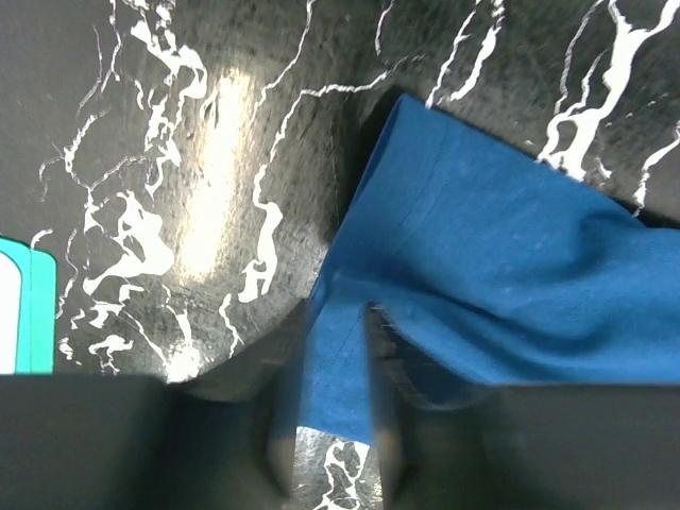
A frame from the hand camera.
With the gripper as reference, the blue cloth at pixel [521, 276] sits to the right.
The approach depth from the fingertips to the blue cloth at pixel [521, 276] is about 3.0 centimetres.
